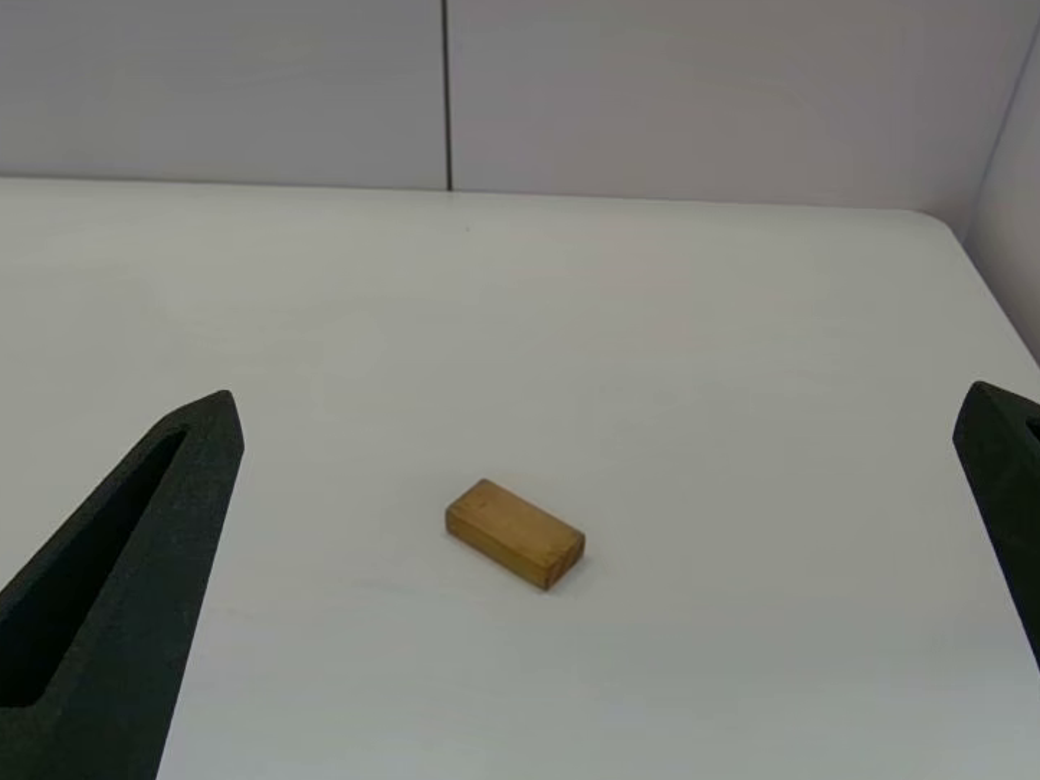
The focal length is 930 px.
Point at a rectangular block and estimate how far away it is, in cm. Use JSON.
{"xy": [498, 524], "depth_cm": 42.8}
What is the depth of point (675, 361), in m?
0.555
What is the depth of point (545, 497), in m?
0.463
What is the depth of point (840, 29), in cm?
61.5
